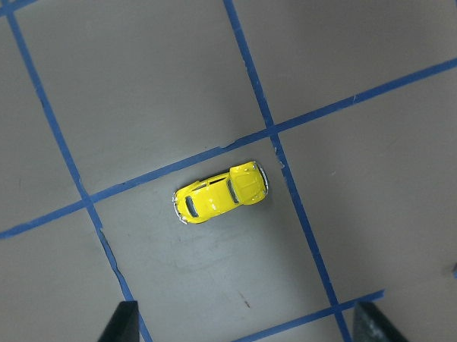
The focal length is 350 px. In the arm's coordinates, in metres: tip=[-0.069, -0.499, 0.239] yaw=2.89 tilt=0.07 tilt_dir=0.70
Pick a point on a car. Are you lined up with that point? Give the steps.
Car: at (206, 199)
Where the gripper would land: (235, 205)
Error right in the picture ≈ -0.031 m
Error up in the picture ≈ 0.008 m
Picture right, in the arm's axes = (cos(yaw), sin(yaw)) = (cos(2.89), sin(2.89)) = (-0.969, 0.249)
Picture up, in the arm's axes = (-sin(yaw), cos(yaw)) = (-0.249, -0.969)
Move = error right × picture right + error up × picture up = -0.031 × (-0.969, 0.249) + 0.008 × (-0.249, -0.969) = (0.028, -0.015) m
Target = tip + move = (-0.069, -0.499) + (0.028, -0.015) = (-0.041, -0.514) m
Distance to move = √(0.028² + (-0.015)²) = 0.032 m
Lined up (within 0.02 m)? 0.032 ≥ 0.02, so no
